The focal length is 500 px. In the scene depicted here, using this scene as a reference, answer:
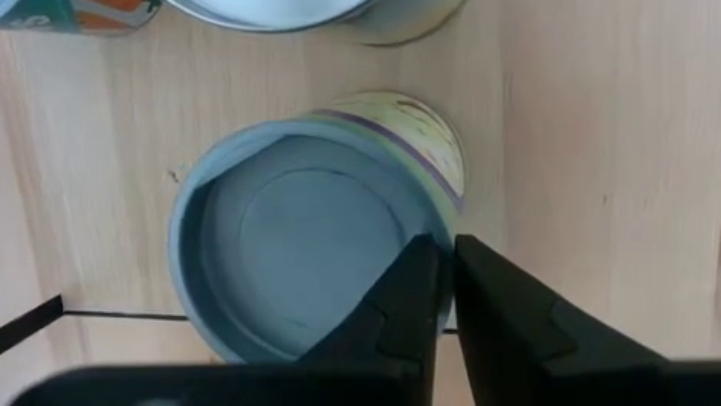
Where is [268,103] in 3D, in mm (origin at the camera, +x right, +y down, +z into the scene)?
(-34, -38, 189)

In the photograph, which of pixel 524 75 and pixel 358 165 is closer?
pixel 358 165

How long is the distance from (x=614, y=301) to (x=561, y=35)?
125 mm

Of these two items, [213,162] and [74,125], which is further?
[74,125]

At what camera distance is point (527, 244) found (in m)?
0.23

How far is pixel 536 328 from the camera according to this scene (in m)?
0.06

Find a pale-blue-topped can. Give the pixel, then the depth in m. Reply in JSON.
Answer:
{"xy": [300, 244], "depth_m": 0.113}

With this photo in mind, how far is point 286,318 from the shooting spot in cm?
11.7

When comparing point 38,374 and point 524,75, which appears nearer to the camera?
point 524,75

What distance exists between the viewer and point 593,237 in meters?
0.22

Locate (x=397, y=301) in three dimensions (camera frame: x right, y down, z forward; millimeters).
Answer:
(6, 14, 71)

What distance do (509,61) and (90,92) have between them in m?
0.17

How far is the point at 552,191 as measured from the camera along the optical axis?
0.22m

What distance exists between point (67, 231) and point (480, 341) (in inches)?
8.28

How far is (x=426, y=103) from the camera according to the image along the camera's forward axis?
0.17 m

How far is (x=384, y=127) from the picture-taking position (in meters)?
0.11

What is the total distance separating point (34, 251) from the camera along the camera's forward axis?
297 millimetres

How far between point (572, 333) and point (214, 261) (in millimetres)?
82
